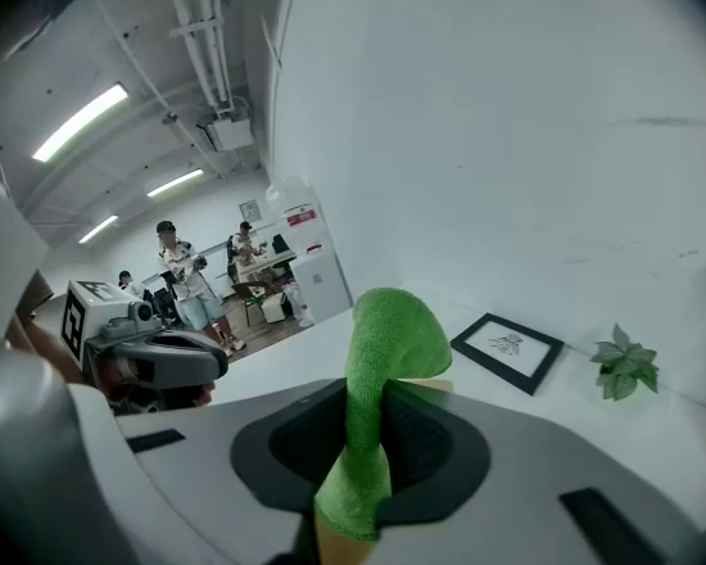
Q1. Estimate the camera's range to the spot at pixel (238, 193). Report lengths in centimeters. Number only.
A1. 440.8

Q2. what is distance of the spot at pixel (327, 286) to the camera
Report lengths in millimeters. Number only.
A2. 1299

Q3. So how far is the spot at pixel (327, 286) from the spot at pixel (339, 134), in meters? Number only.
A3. 0.901

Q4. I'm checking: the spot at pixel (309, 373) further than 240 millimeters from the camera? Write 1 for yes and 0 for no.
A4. 1

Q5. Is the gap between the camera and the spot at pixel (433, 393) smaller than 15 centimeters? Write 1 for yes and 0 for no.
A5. 1

